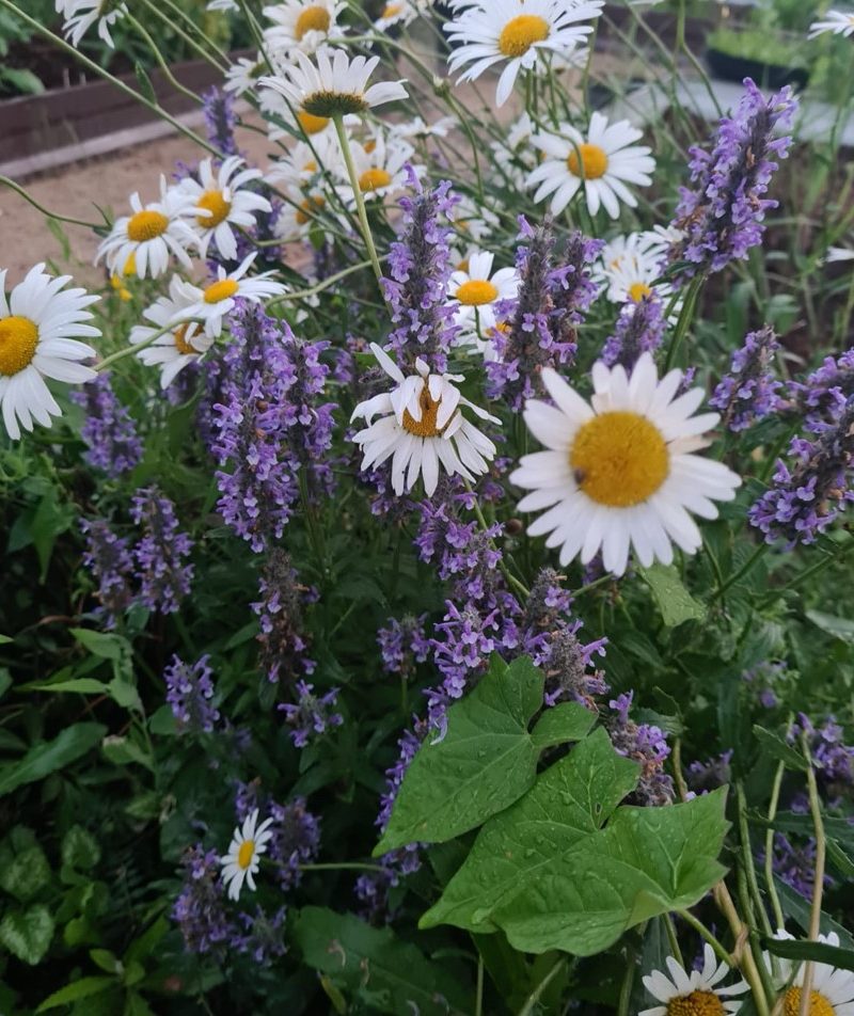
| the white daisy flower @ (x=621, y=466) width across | 4.9cm. |
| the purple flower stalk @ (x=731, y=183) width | 2.7cm. |
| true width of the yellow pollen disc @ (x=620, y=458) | 2.1cm. |
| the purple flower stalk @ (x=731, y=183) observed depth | 37.3cm. |
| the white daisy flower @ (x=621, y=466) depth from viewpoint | 29.7cm. |
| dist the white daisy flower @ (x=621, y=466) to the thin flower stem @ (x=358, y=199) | 12.5cm. |
